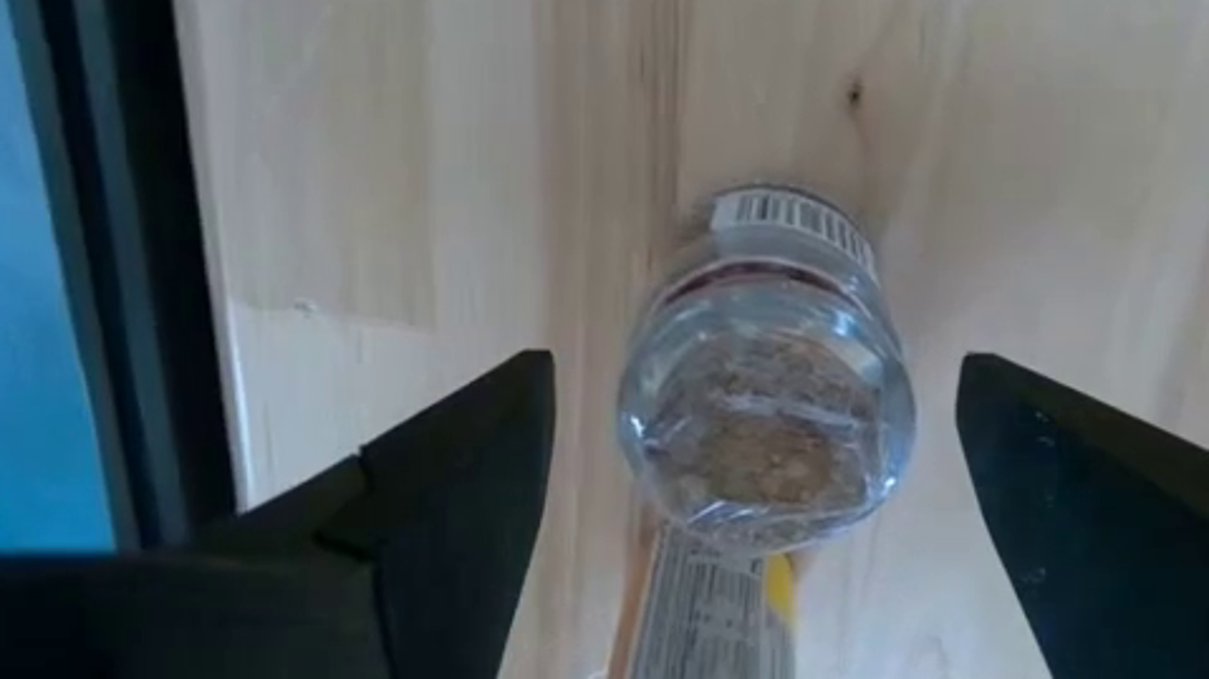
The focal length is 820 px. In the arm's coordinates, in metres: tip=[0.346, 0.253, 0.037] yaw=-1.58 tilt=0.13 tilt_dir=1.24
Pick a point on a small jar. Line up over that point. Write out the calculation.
Small jar: at (768, 407)
Where the gripper would land: (767, 389)
Error right in the image ≈ 0.001 m
Error up in the image ≈ 0.002 m
Image right, in the arm's axes = (cos(yaw), sin(yaw)) = (cos(-1.58), sin(-1.58)) = (-0.009, -1.000)
Image up, in the arm's axes = (-sin(yaw), cos(yaw)) = (1.000, -0.009)
Move = error right × image right + error up × image up = 0.001 × (-0.009, -1.000) + 0.002 × (1.000, -0.009) = (0.002, -0.001) m
New position = tip + move = (0.346, 0.253) + (0.002, -0.001) = (0.348, 0.252) m
Length of the move = √(0.002² + (-0.001)²) = 0.002 m
Lined up already (within 0.02 m)? 0.002 < 0.02, so yes
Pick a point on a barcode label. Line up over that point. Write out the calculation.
Barcode label: at (755, 205)
Where the gripper would land: (767, 389)
Error right in the image ≈ -0.003 m
Error up in the image ≈ 0.016 m
Image right, in the arm's axes = (cos(yaw), sin(yaw)) = (cos(-1.58), sin(-1.58)) = (-0.009, -1.000)
Image up, in the arm's axes = (-sin(yaw), cos(yaw)) = (1.000, -0.009)
Move = error right × image right + error up × image up = -0.003 × (-0.009, -1.000) + 0.016 × (1.000, -0.009) = (0.016, 0.003) m
New position = tip + move = (0.346, 0.253) + (0.016, 0.003) = (0.362, 0.256) m
Length of the move = √(0.016² + 0.003²) = 0.016 m
Lined up already (within 0.02 m)? 0.016 < 0.02, so yes
